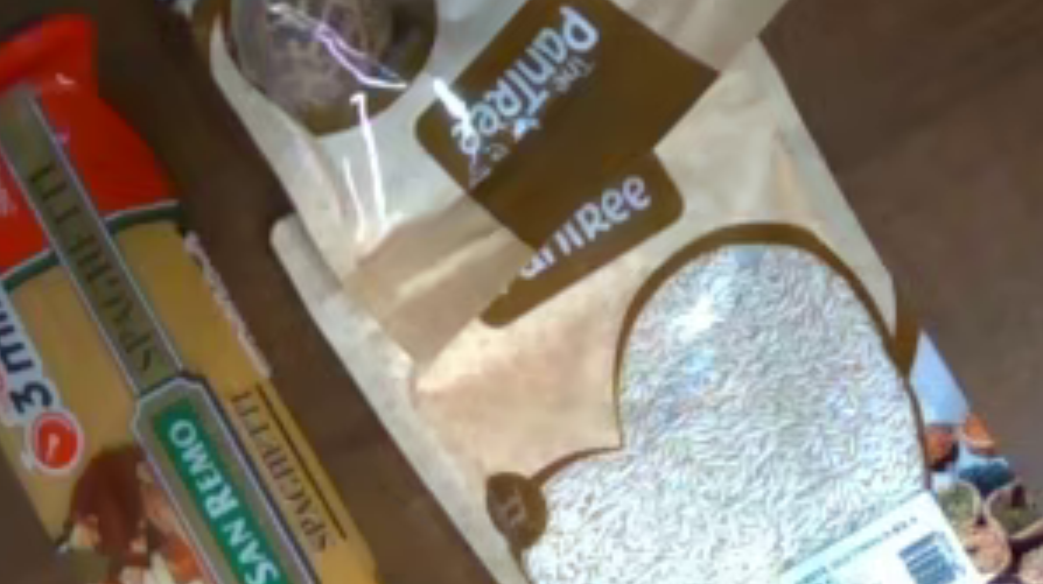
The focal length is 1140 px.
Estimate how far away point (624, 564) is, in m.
0.334
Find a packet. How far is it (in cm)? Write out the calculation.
Pixel: (15, 197)
Edge pixels: (86, 582), (308, 449)
Apparent size = √((308 − 86)² + (582 − 449)²) = 259 px
Physical size ≈ 7.7 cm
Depth = focal length × physical size ÷ apparent size = 1140 × 7.7 ÷ 259 = 33.9 cm
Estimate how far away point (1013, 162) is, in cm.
33.9
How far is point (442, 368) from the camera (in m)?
0.344
